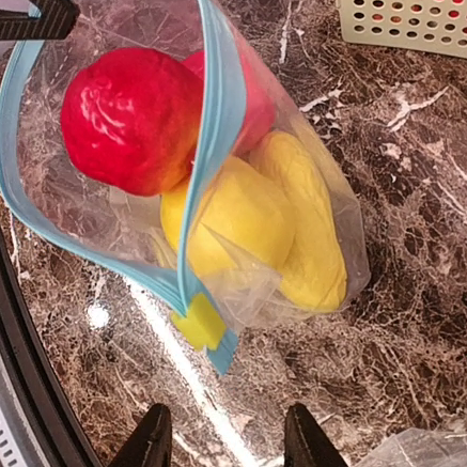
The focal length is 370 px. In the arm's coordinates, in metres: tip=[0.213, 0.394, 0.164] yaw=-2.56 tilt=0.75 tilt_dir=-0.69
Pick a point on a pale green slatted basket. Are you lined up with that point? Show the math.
Pale green slatted basket: at (404, 14)
Going straight down, the gripper lands at: (288, 368)
Gap right in the picture ≈ 0.113 m
Gap up in the picture ≈ 0.245 m
Picture right, in the arm's axes = (cos(yaw), sin(yaw)) = (cos(-2.56), sin(-2.56)) = (-0.836, -0.549)
Picture up, in the arm's axes = (-sin(yaw), cos(yaw)) = (0.549, -0.836)
Move = gap right × picture right + gap up × picture up = 0.113 × (-0.836, -0.549) + 0.245 × (0.549, -0.836) = (0.040, -0.267) m
Goal = tip + move = (0.213, 0.394) + (0.040, -0.267) = (0.253, 0.127) m
Distance to move = √(0.040² + (-0.267)²) = 0.270 m
Lined up (within 0.02 m)? 0.270 ≥ 0.02, so no
